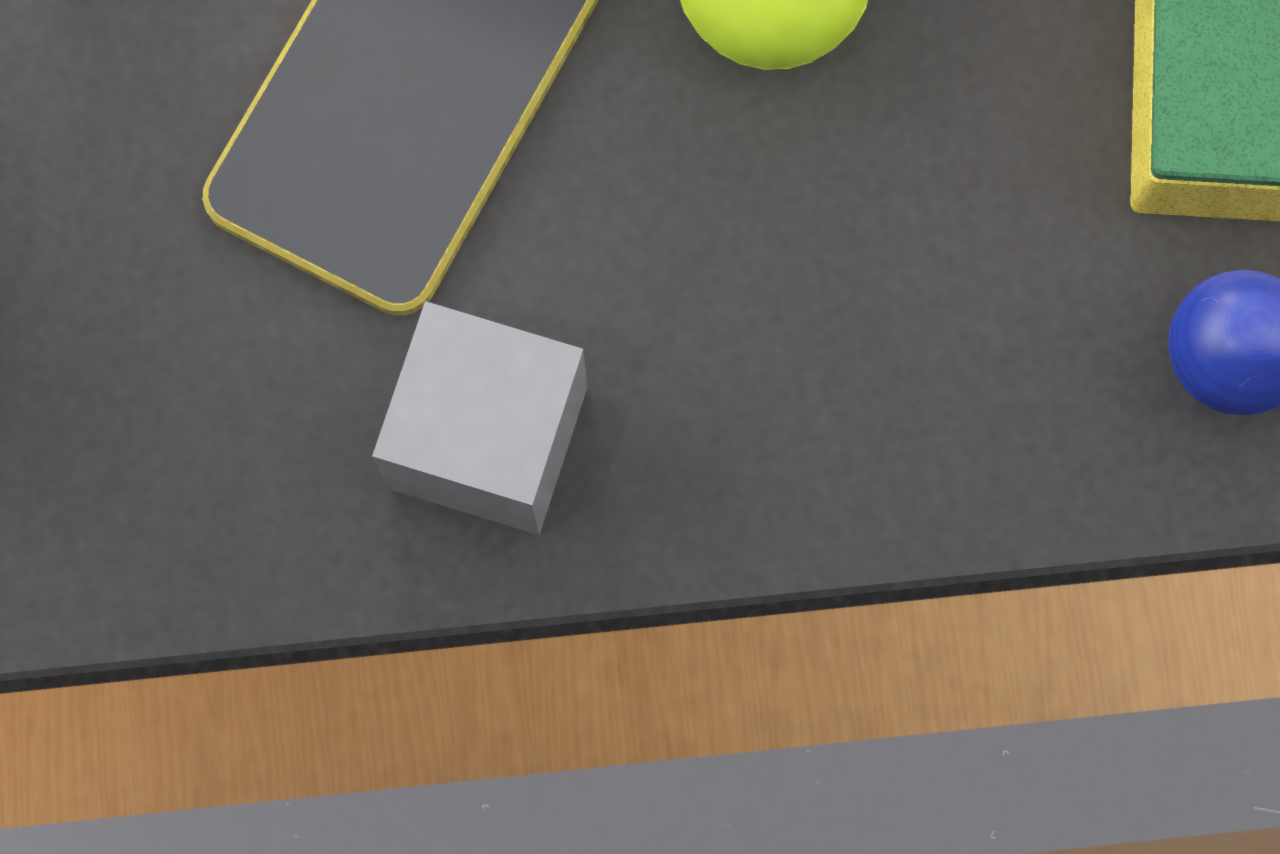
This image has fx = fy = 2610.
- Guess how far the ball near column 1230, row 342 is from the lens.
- 29.5in
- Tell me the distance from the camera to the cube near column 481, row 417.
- 29.0in
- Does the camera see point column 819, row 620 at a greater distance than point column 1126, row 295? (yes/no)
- yes
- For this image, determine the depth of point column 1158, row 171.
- 30.0in
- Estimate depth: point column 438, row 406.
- 29.1in
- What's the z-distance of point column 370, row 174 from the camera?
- 31.3in
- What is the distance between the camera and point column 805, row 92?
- 31.8in
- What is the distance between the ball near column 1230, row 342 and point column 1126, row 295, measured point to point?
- 2.1in
